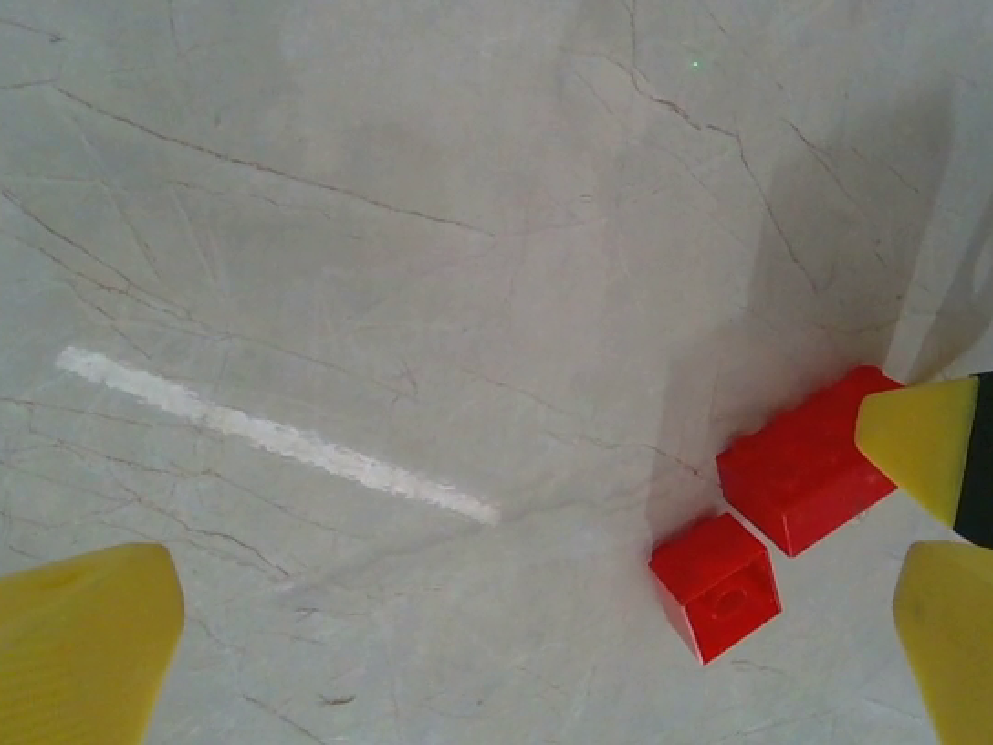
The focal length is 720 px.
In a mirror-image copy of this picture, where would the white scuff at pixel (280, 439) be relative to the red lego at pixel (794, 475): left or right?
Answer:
Right
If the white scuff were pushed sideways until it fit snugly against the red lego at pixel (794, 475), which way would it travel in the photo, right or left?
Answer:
Right
